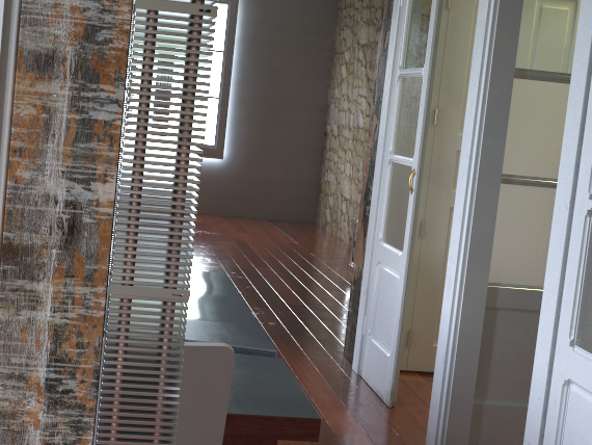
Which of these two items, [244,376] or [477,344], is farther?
[477,344]

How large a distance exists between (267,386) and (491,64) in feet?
6.11

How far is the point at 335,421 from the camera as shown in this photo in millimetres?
4189

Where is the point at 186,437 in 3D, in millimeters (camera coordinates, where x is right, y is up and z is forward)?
(-209, -408, 1759)

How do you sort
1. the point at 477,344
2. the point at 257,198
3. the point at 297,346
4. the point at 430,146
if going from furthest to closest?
1. the point at 257,198
2. the point at 297,346
3. the point at 430,146
4. the point at 477,344

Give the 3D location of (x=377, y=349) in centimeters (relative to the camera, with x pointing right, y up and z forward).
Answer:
(40, -63, 471)

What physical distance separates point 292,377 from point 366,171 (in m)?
2.84

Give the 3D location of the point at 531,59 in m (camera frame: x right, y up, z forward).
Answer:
(0.95, 0.66, 3.81)

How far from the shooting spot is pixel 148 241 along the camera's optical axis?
1299 mm

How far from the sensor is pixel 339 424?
4152 millimetres

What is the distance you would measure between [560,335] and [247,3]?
852 centimetres

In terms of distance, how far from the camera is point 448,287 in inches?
152

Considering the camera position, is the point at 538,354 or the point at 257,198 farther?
the point at 257,198

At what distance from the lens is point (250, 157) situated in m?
11.1

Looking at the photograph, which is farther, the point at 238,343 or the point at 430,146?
the point at 430,146

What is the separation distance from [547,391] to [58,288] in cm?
212

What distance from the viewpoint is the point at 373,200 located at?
4.92 m

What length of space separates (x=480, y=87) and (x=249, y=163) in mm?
7542

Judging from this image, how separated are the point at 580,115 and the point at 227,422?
1.52 m

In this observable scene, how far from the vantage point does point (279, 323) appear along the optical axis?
591 centimetres

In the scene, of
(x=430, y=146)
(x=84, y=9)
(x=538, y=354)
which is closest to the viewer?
(x=84, y=9)

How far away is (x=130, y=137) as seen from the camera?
125 cm

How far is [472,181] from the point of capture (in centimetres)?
373
